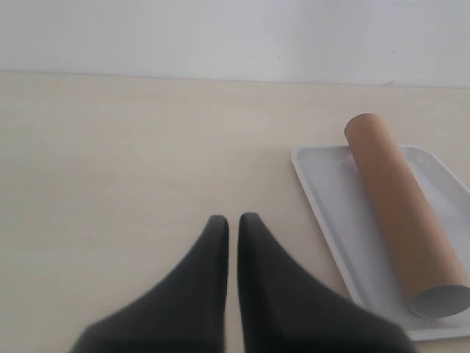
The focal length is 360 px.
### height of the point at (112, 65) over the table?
Its height is 1.9 centimetres.

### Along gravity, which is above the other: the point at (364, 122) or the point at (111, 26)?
The point at (111, 26) is higher.

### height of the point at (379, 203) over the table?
Its height is 2.9 centimetres.

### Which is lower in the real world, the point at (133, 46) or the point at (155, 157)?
The point at (155, 157) is lower.

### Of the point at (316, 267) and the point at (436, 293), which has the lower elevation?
The point at (316, 267) is lower.

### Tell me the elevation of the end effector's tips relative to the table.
The tips are 16.8 centimetres up.

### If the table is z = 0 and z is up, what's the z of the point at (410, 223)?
It's 4.4 centimetres up.

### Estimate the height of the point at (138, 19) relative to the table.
It's 10.1 centimetres up.

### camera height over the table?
It's 26.2 centimetres up.

